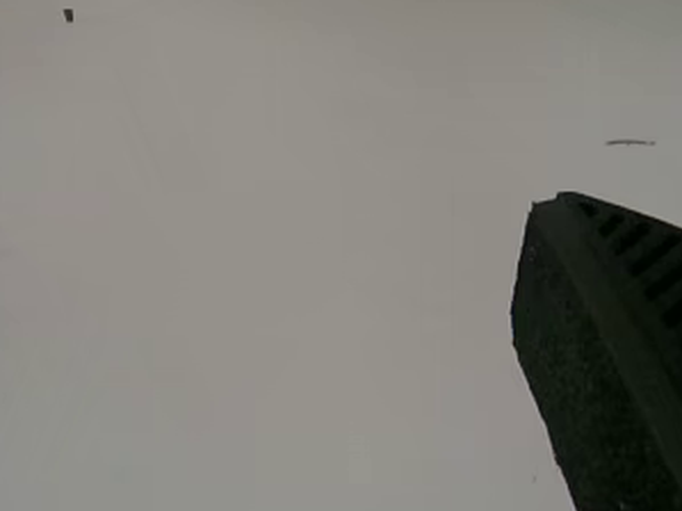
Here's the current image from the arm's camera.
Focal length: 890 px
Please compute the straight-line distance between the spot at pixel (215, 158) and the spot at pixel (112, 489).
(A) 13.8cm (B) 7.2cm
(A) 13.8cm
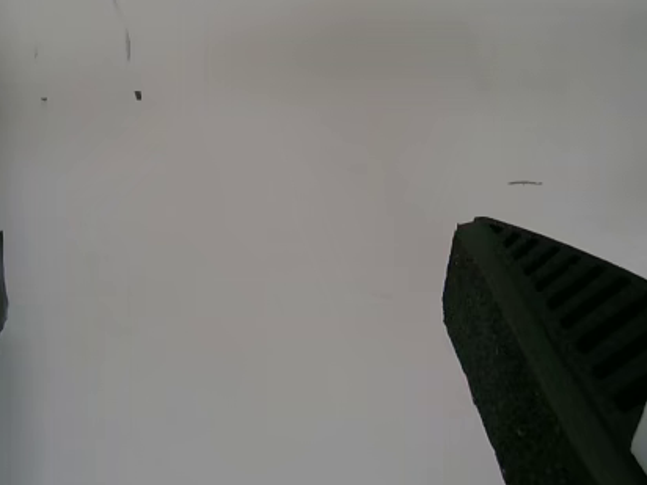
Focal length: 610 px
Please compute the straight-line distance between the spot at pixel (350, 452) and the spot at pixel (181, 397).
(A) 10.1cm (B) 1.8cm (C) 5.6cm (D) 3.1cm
(A) 10.1cm
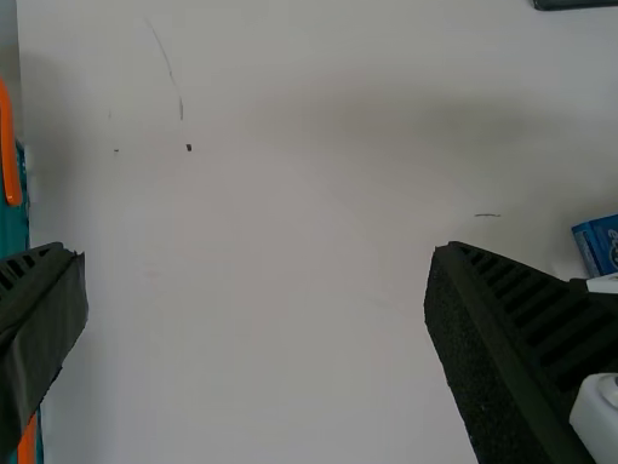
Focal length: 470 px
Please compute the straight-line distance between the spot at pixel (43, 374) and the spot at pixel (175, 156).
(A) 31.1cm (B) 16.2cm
(A) 31.1cm
